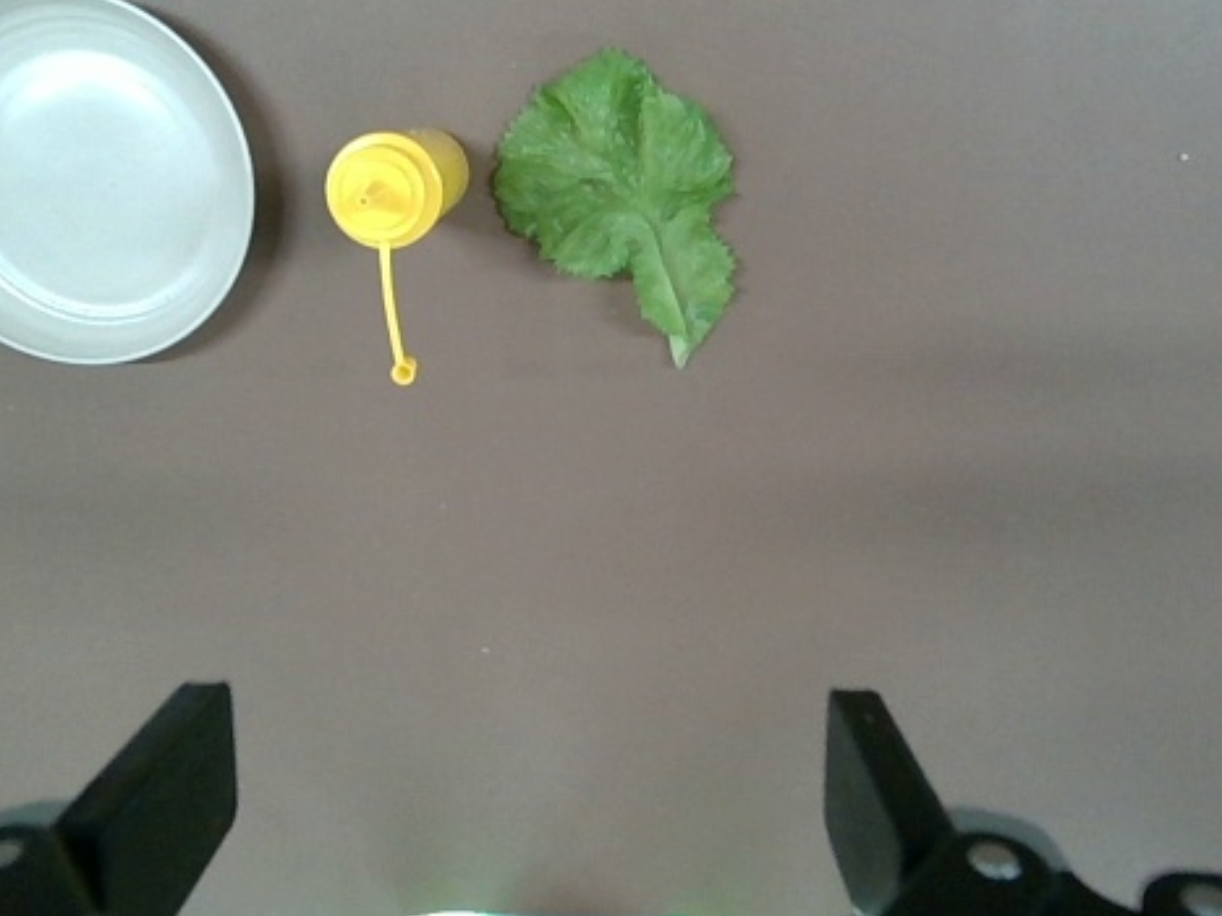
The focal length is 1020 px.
Input: Which side of the leaf, left or right in the camera view, faces away from the yellow squeeze bottle at 393,181?
Output: right
Input: A point further along the ray from the yellow squeeze bottle at 393,181 past the leaf lies on which side of the leaf, right or left?
Output: right
